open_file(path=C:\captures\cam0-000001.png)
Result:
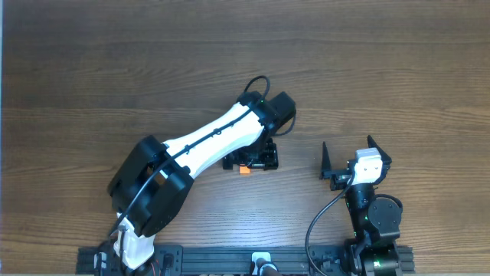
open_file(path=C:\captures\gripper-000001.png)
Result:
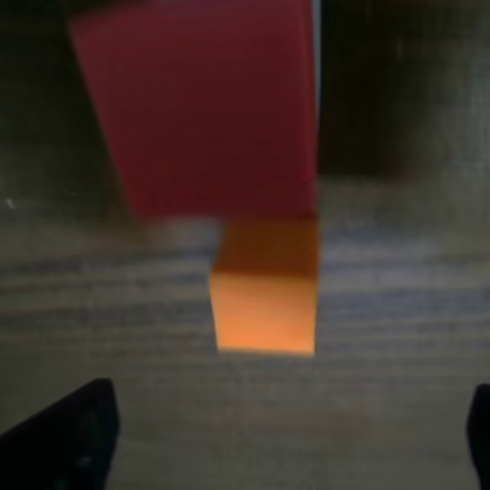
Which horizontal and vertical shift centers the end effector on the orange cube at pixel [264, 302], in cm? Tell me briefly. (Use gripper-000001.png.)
0.6 cm left and 1.8 cm up in the gripper frame.
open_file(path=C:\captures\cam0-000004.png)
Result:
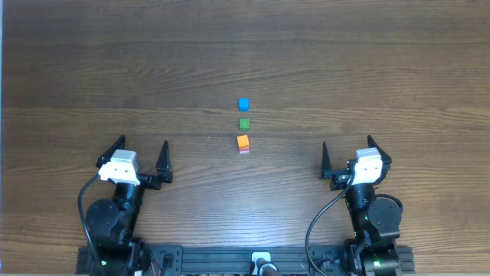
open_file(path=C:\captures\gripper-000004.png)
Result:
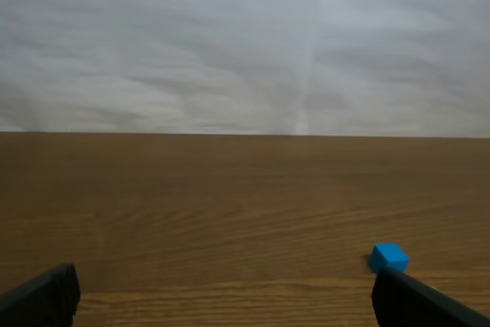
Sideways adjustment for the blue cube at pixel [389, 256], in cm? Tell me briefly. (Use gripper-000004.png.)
It comes to 16.6 cm right.
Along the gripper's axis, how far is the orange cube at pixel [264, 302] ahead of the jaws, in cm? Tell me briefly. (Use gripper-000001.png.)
Looks like 1.4 cm.
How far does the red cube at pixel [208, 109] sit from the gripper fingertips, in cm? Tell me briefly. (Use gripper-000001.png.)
6.9 cm from the fingertips.
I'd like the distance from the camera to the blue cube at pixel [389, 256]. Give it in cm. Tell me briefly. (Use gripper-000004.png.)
Estimated at 32.6 cm.
